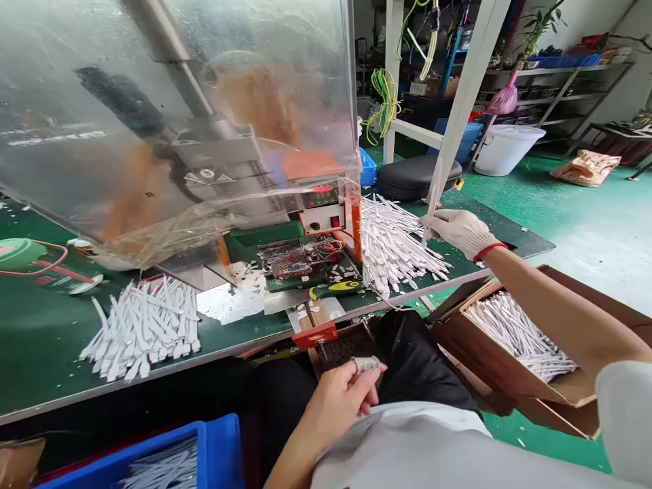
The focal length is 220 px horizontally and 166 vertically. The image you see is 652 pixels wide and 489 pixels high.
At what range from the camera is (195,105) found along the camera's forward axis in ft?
0.691

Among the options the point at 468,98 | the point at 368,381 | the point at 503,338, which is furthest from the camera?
the point at 503,338

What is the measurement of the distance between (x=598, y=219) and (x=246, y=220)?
8.493 ft

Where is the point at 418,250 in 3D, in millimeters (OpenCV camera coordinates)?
(229, 21, 507)

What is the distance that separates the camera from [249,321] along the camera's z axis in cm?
43.9

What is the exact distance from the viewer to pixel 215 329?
43.8 cm

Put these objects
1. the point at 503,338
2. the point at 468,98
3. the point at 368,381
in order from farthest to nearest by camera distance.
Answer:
the point at 503,338
the point at 468,98
the point at 368,381

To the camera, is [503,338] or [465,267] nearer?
[465,267]

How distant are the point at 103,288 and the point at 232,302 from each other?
1.072 feet

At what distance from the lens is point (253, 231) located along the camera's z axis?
1.069 ft

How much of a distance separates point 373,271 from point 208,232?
1.058ft

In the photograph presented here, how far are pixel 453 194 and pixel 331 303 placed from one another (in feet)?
2.107

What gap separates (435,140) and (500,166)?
85.74 inches

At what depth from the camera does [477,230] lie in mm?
308

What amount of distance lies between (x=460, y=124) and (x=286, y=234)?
0.493 meters

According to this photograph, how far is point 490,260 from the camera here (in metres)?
0.301

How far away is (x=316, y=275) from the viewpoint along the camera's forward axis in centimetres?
46.3

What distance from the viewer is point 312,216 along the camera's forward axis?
33.6cm

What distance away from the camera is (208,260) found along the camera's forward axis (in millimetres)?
567

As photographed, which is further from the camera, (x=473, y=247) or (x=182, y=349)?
(x=182, y=349)

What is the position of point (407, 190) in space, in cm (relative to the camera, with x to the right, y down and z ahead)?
(26.1, -22.9, 65.4)

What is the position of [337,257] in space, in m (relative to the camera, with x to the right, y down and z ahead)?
(0.030, 0.044, 0.538)

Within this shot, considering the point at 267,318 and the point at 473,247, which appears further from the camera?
the point at 267,318
